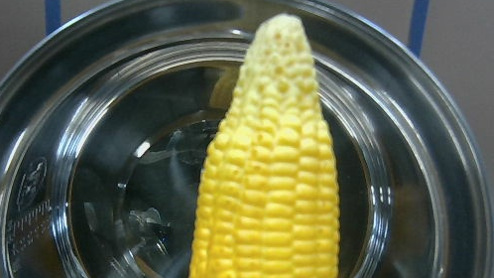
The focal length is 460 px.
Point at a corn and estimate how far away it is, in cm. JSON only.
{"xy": [267, 257], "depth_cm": 13.2}
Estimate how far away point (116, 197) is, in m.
0.29
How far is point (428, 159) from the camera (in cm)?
20.3
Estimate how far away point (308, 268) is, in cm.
13.2
